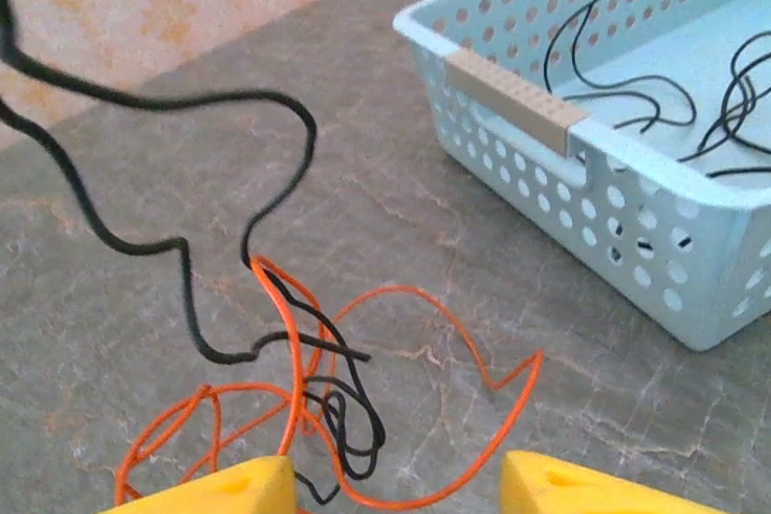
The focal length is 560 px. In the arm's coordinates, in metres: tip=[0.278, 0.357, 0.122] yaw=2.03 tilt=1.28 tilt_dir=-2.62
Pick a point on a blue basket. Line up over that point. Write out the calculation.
Blue basket: pixel (704, 252)
Spot straight below the gripper: below the picture
Error right in the picture ≈ 0.089 m
Error up in the picture ≈ 0.082 m
Picture right, in the arm's axes = (cos(yaw), sin(yaw)) = (cos(2.03), sin(2.03)) = (-0.443, 0.896)
Picture up, in the arm's axes = (-sin(yaw), cos(yaw)) = (-0.896, -0.443)
Move = error right × picture right + error up × picture up = 0.089 × (-0.443, 0.896) + 0.082 × (-0.896, -0.443) = (-0.113, 0.043) m
Target = tip + move = (0.278, 0.357) + (-0.113, 0.043) = (0.165, 0.400) m
Length of the move = √((-0.113)² + 0.043²) = 0.121 m
Lined up to begin with (within 0.02 m)? 0.121 ≥ 0.02, so no
